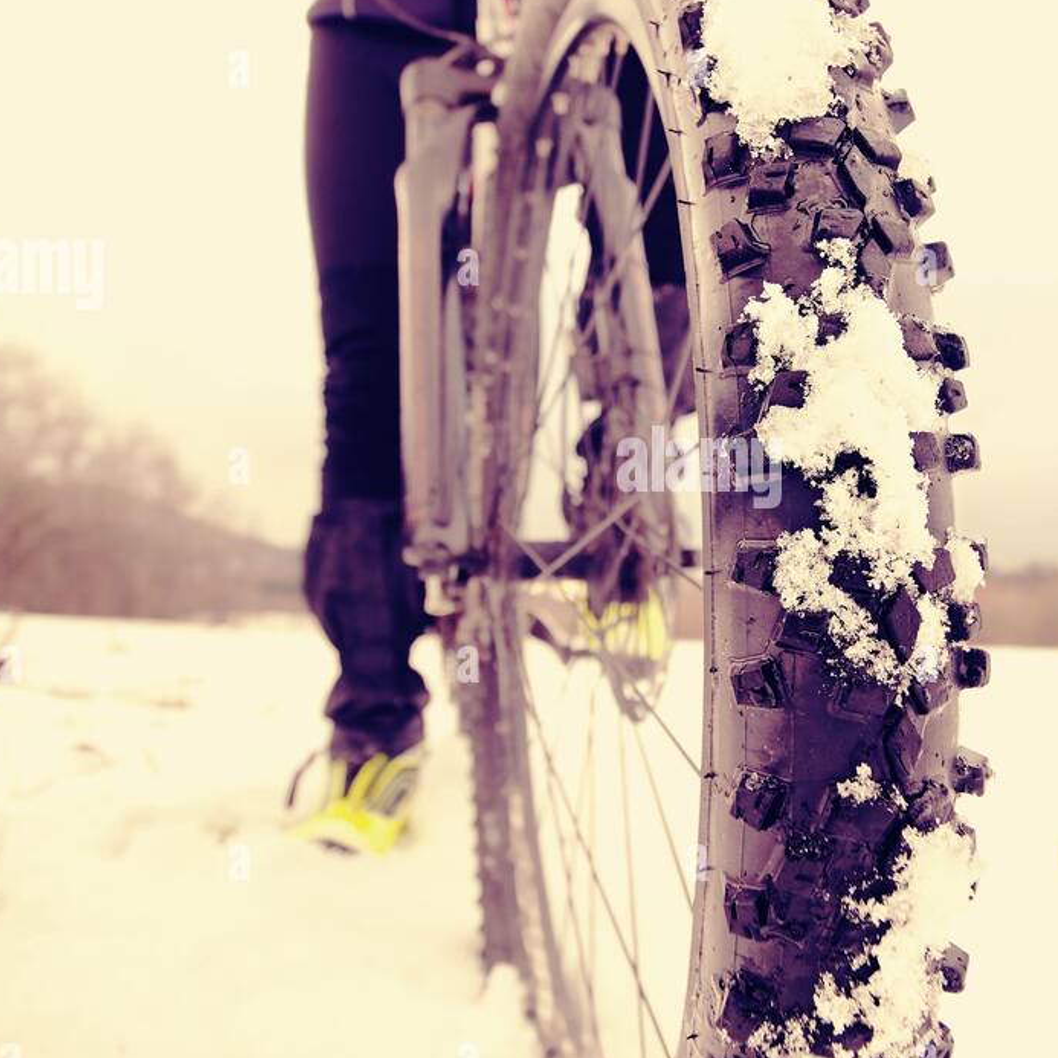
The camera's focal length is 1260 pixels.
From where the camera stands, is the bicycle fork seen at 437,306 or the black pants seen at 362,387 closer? the bicycle fork
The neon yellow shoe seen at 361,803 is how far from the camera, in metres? 1.233 metres
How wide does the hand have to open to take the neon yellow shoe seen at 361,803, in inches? 4.3 inches
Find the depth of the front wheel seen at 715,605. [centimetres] 51.7 centimetres
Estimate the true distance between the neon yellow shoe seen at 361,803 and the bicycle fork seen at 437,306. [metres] 0.529 metres
